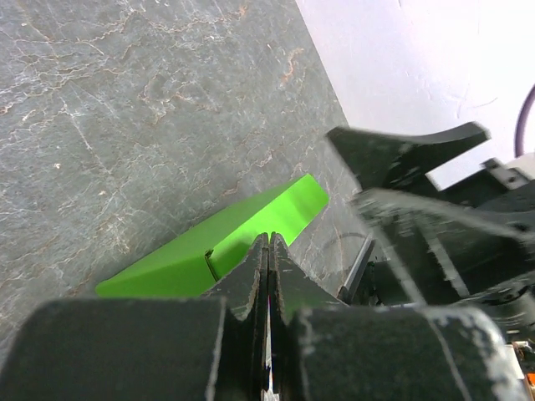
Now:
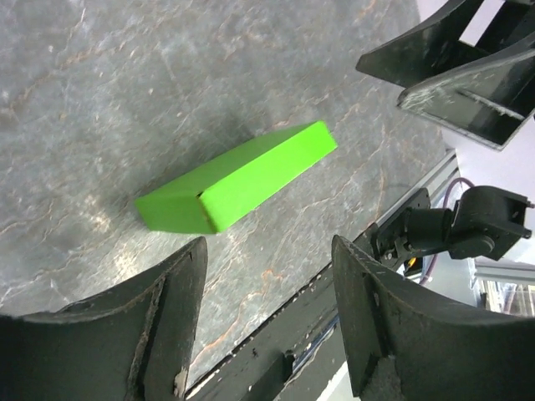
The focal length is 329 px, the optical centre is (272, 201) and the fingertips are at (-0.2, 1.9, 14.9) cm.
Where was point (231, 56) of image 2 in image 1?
[162, 120]
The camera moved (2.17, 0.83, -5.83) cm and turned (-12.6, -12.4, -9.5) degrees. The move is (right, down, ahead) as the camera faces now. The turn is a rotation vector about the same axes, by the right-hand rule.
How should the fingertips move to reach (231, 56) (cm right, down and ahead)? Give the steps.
Match in image 1: (162, 120)
Lens distortion: small
Without the rotation = (162, 120) rotated by (12.6, 12.4, 9.5) degrees = (252, 31)
Disparity in y = 31 - 56 = -25 px
Pixels from centre = 31 - 201 = -170 px
Depth = (focal length * move down - pixels from centre * move ahead) / disparity = (329 * 0.83 - (-170) * (-5.83)) / (-25) = (273.07 - 991.1) / (-25) = -718.03 / (-25) = 28.7 cm
Right of the camera ~ -3.6 cm
Down from the camera ~ -12.8 cm
Offset = (right, down, depth) - fingertips = (-3.6, -12.8, 28.7) - (-0.2, 1.9, 14.9) = (-3.4, -14.7, 13.8) cm
If I closed now, would that point be between the fingertips? no
